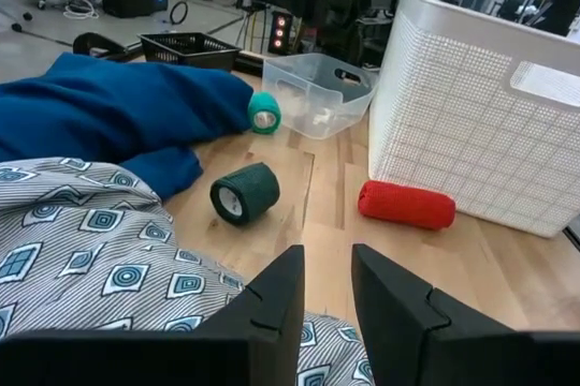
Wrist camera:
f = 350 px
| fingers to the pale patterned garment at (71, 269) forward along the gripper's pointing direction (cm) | 4.0 |
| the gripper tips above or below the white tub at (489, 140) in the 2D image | below |
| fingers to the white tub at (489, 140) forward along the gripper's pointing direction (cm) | 27.7 |
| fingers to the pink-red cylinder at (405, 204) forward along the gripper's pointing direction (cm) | 25.6 |
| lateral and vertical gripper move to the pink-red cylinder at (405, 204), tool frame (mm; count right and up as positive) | (+105, -82) |
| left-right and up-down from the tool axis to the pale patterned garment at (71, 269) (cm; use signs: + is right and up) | (-11.4, -3.0) |
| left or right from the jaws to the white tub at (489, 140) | right |
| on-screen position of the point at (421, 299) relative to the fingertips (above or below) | below |
